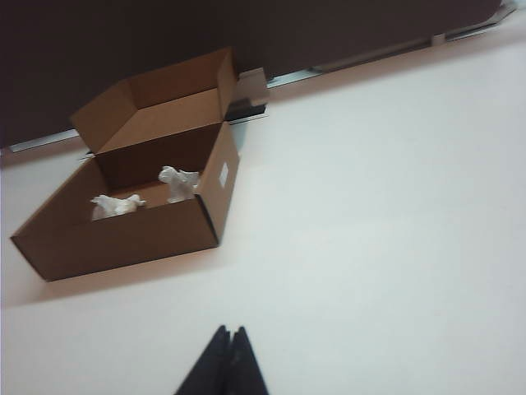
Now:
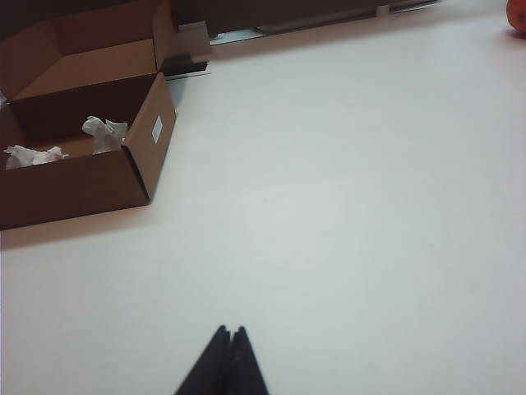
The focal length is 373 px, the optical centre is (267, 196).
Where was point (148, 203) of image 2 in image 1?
[217, 245]
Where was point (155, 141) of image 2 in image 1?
[222, 186]
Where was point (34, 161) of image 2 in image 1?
[116, 209]
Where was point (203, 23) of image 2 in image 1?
[261, 69]
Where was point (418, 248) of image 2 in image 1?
[497, 293]
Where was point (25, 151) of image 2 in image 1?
[109, 200]
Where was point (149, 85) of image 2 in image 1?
[216, 133]
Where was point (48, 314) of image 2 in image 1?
[132, 355]
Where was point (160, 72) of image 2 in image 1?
[225, 121]
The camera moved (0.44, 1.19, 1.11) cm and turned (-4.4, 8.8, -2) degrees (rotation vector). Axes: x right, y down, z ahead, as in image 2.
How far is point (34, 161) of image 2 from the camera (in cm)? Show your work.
In image 1: (116, 209)
Lens distortion: small
Without the rotation = (116, 209) rotated by (4.4, -8.8, 2) degrees = (44, 173)
Shift in y = 173 - 161 = 12 px
Pixels from centre = 173 - 196 = -23 px
Depth = (focal length * move down - pixels from centre * move ahead) / shift = (373 * 1.19 - (-23) * 1.11) / 12 = (443.87 - (-25.53)) / 12 = 469.4 / 12 = 39.1 cm
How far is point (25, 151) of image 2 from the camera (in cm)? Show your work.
In image 1: (109, 200)
Lens distortion: small
Without the rotation = (109, 200) rotated by (4.4, -8.8, 2) degrees = (36, 163)
Shift in y = 163 - 151 = 12 px
Pixels from centre = 163 - 196 = -33 px
Depth = (focal length * move down - pixels from centre * move ahead) / shift = (373 * 1.19 - (-33) * 1.11) / 12 = (443.87 - (-36.63)) / 12 = 480.5 / 12 = 40.0 cm
